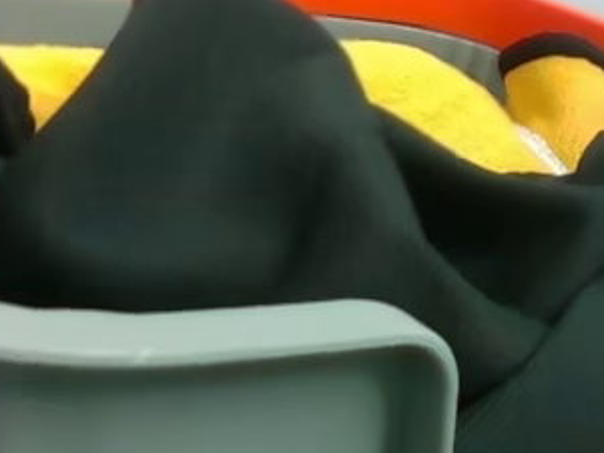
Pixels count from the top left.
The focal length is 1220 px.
From the camera, how far is the spot at pixel <277, 49>? Tell me briefly.
The camera is 222 mm from the spot at pixel <277, 49>.
I need the depth offset of the spot at pixel <536, 203> relative to the spot at pixel <179, 97>, please. Tell me briefly.
32 mm farther.
what depth is the spot at pixel <209, 449> at
Tell me briefly.
Around 142 mm.
